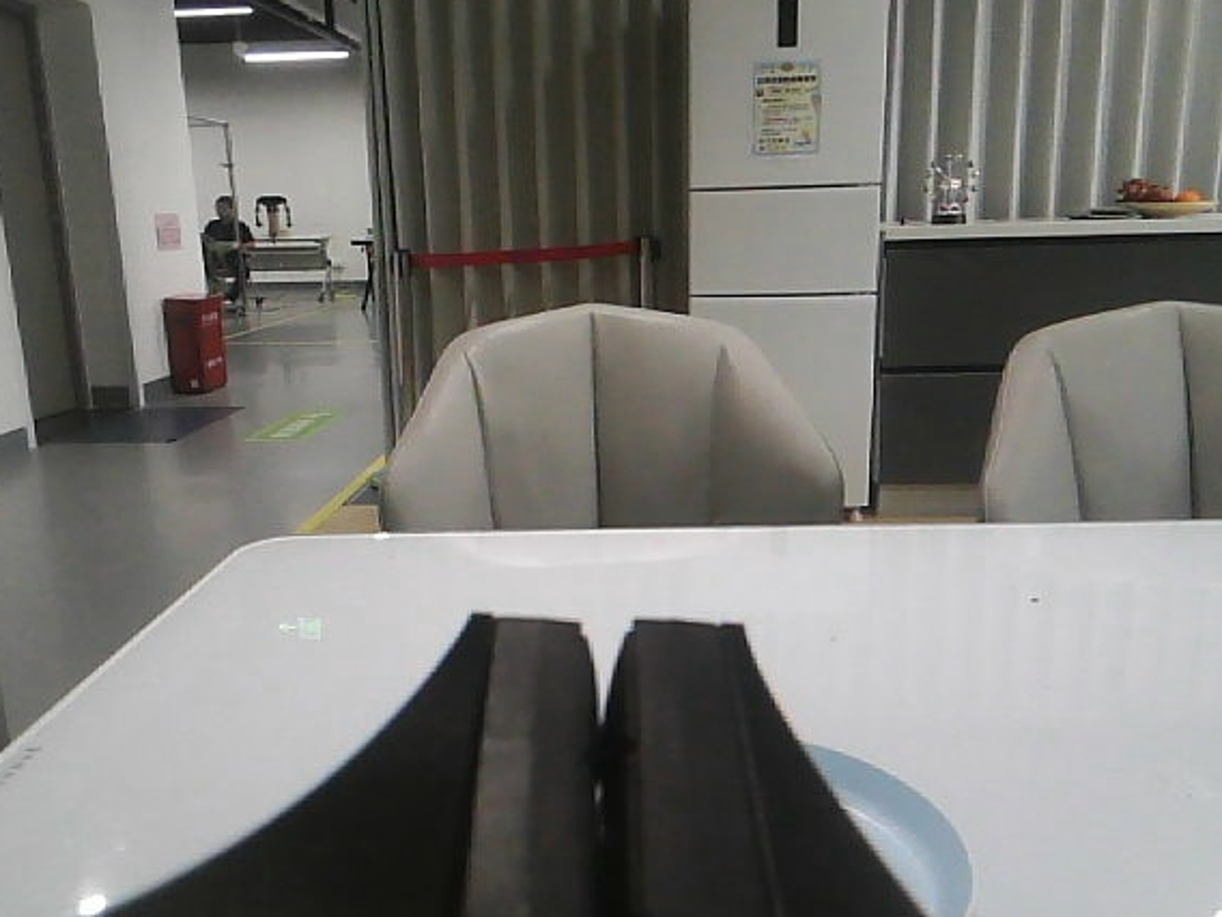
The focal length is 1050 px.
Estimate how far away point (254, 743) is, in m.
0.58
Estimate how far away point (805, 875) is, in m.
0.08
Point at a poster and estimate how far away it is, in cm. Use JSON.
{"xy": [786, 110], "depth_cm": 295.5}
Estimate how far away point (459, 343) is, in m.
1.21
